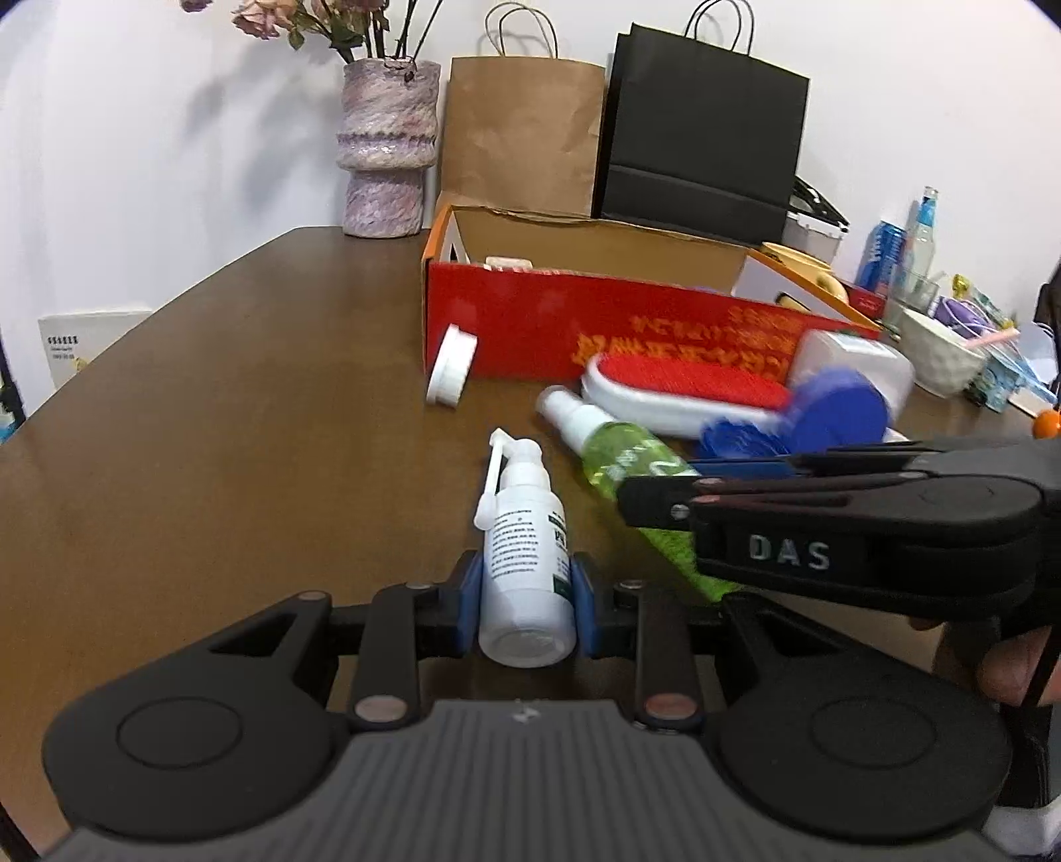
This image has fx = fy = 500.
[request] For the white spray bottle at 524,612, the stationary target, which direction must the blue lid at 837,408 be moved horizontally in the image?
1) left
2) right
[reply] 1
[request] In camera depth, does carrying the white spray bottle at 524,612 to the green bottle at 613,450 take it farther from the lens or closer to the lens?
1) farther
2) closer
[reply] 1
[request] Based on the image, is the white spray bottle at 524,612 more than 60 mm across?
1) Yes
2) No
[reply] 2
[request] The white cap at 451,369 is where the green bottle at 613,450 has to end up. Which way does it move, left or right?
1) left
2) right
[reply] 1
